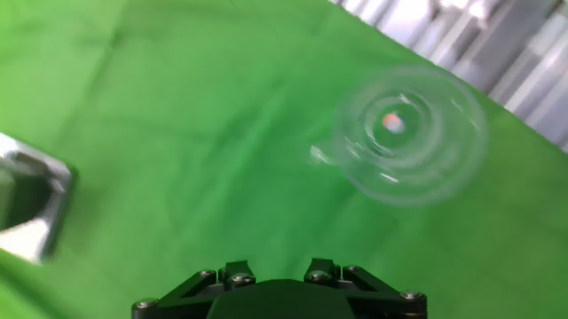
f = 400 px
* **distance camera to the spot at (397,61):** 37.6cm.
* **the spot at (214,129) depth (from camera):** 42.1cm.
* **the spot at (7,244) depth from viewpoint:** 47.9cm.
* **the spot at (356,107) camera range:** 38.8cm.
